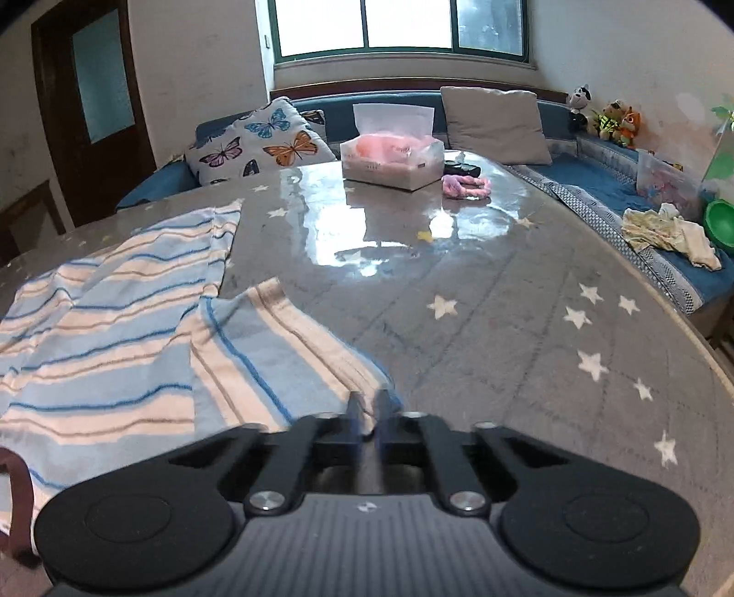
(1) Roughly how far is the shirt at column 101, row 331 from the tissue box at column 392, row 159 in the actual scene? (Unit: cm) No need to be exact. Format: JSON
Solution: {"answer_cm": 38}
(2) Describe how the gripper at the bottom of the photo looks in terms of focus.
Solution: The gripper's fingers look blurry, especially at their tips.
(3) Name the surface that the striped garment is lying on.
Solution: A grey table with pale stars
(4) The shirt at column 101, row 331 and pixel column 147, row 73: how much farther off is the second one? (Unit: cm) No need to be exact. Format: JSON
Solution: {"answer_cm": 106}
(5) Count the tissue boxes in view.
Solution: There is one tissue box.
